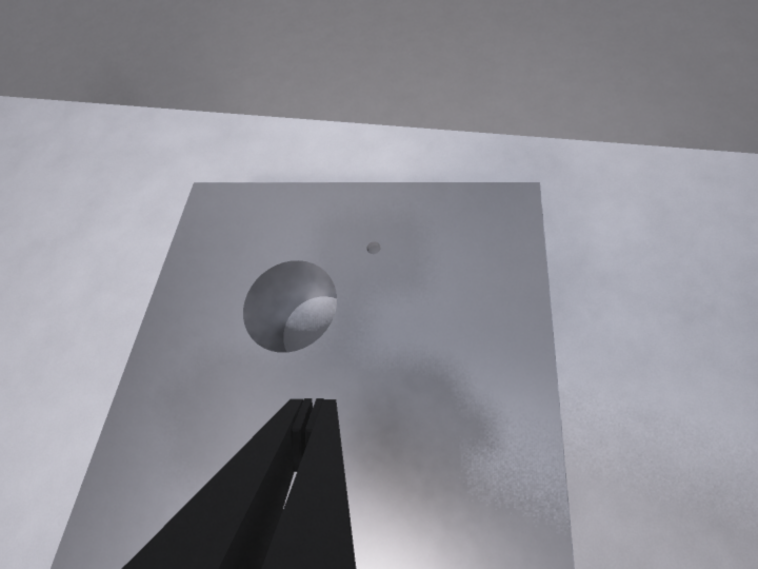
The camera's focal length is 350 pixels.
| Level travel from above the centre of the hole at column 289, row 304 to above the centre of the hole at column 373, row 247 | 4.8 cm |
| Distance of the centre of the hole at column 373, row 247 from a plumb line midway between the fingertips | 7.9 cm |
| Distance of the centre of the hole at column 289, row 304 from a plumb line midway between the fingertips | 5.9 cm |
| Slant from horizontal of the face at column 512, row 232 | 0 deg |
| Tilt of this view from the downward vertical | 24 deg |
